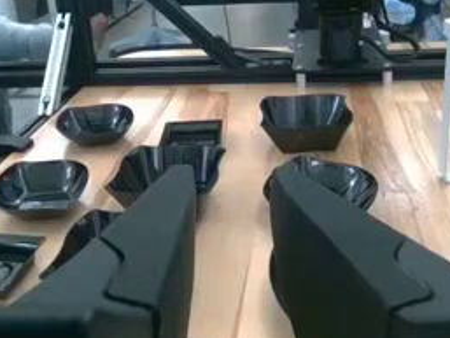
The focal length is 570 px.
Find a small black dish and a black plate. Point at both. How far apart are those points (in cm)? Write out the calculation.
Small black dish: pixel (35, 191), depth ~ 51.2 cm
Black plate: pixel (95, 125), depth ~ 63.8 cm
Gap across the image ~ 6.3 cm
Depth gap = 63.8 - 51.2 = 12.6 cm
Straight-line distance = sqrt(gap across the image**2 + depth gap**2) = sqrt(6.3**2 + 12.6**2) = 14.1 cm
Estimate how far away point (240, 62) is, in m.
0.778
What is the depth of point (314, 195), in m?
0.091
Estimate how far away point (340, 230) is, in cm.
7.8
